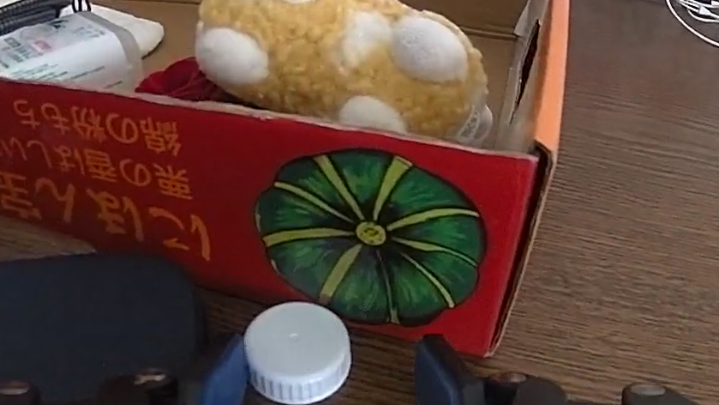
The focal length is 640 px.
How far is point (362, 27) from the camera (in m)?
0.19
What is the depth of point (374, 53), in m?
0.19
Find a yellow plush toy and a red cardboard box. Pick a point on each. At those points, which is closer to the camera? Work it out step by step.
Yellow plush toy: pixel (296, 33), depth ≈ 19.3 cm
Red cardboard box: pixel (405, 234), depth ≈ 15.3 cm
Compare the depths: 15.3 < 19.3
Closer to the camera: red cardboard box
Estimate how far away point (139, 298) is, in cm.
15.9
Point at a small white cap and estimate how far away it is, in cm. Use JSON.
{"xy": [296, 342], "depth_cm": 16.7}
